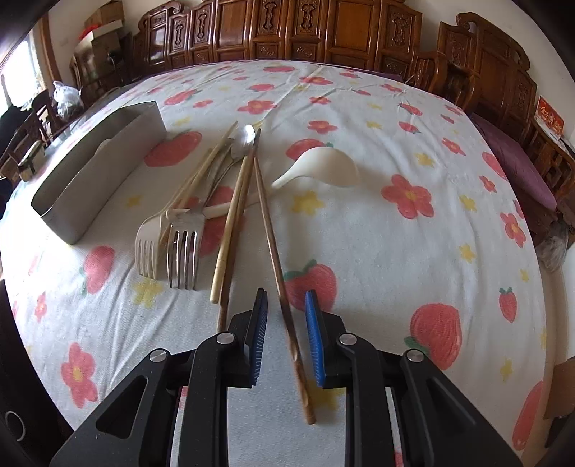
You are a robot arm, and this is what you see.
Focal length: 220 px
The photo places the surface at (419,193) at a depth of 18.5 centimeters.
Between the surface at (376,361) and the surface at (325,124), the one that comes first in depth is the surface at (376,361).
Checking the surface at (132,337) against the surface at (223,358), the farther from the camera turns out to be the surface at (132,337).
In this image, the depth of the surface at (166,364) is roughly 6.0 centimeters.
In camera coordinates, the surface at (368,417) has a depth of 4.2 centimeters.
